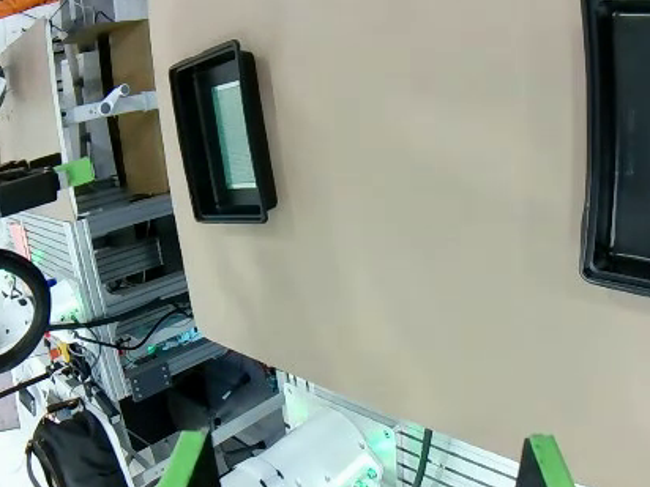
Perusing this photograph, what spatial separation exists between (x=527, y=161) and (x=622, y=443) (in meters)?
0.230

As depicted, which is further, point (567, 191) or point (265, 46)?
point (265, 46)

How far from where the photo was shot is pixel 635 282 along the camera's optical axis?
319mm

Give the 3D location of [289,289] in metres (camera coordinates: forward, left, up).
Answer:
(0.625, 0.040, -0.051)

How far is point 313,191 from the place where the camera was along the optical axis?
0.555 m

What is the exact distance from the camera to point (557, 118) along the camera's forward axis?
359 mm

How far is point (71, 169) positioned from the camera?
1.598ft

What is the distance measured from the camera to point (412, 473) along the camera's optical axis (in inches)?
29.69

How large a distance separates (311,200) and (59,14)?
309.0 cm

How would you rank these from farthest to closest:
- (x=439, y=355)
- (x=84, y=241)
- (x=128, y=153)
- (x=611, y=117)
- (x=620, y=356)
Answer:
(x=128, y=153) > (x=84, y=241) > (x=439, y=355) > (x=620, y=356) > (x=611, y=117)

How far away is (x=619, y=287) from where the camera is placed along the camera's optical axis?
327 mm

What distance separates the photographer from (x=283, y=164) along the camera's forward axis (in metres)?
0.577

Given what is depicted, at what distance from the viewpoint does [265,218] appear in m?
0.573

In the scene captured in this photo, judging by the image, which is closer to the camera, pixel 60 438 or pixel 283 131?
pixel 283 131

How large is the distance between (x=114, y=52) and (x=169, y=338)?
3.662ft

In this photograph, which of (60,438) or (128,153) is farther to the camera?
(128,153)

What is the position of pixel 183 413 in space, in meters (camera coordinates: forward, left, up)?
(2.582, 0.690, -0.810)

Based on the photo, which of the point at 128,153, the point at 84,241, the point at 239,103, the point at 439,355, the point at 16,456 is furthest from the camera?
the point at 16,456

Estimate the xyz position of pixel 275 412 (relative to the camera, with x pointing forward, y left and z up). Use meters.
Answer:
(2.361, 0.220, -0.726)

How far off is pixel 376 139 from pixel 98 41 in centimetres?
180.9

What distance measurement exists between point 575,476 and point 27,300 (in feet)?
5.288

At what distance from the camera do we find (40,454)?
165.9 cm
